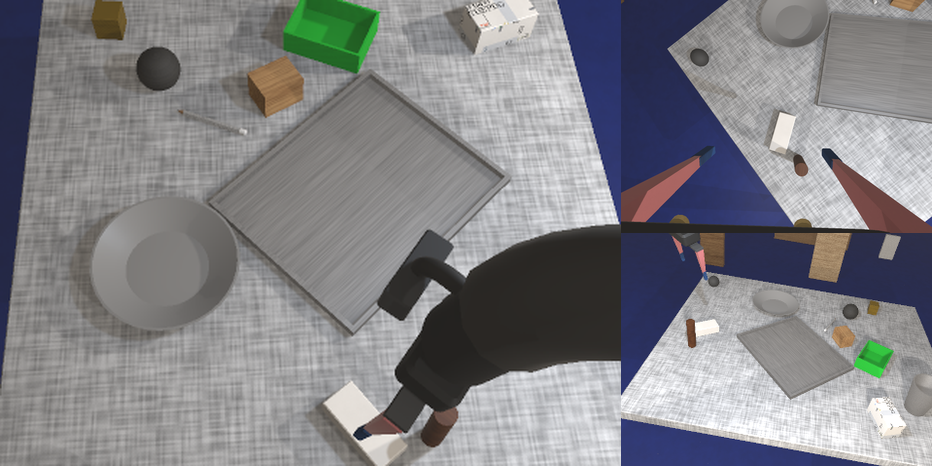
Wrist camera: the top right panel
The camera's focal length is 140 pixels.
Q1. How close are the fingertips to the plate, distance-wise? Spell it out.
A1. Three hundred seventy-two millimetres

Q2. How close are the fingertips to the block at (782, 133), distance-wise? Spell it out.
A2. One hundred eighty-nine millimetres

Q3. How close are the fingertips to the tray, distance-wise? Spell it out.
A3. Three hundred sixty-two millimetres

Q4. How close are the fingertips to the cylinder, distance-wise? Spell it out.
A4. One hundred thirty-eight millimetres

